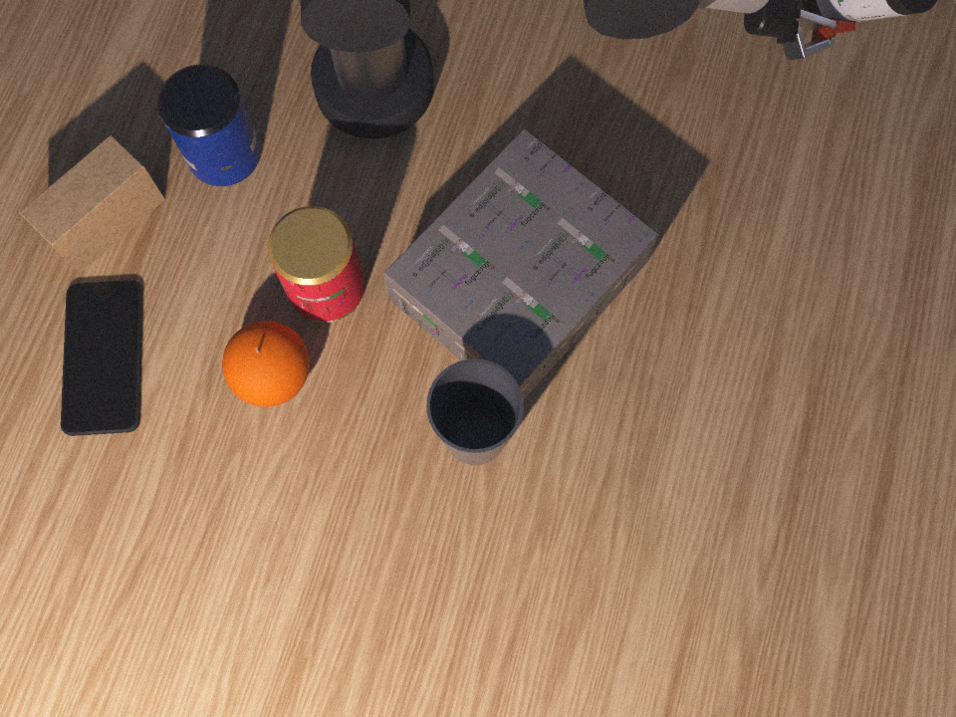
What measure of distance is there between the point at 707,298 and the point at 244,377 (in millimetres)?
440

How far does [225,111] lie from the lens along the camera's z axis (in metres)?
0.998

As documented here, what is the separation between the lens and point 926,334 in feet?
3.450

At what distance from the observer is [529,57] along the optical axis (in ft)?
3.735

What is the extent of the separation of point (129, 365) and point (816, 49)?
0.688 metres

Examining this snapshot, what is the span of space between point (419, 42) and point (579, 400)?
391mm

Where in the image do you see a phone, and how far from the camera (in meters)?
(102, 358), 1.038 meters

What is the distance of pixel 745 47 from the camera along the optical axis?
44.92 inches

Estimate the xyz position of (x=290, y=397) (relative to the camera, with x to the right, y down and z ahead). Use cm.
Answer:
(-16.9, 3.5, 100.0)

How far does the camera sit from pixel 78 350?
1040mm

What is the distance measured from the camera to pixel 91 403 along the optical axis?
1025 millimetres

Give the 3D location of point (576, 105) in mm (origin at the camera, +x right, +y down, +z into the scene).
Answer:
(99, -256, 1122)

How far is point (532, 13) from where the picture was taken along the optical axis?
1.153 meters

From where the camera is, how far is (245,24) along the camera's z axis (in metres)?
1.150

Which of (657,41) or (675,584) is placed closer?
(675,584)

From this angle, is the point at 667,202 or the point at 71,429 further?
the point at 667,202

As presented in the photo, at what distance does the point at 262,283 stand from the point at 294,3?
0.311 m
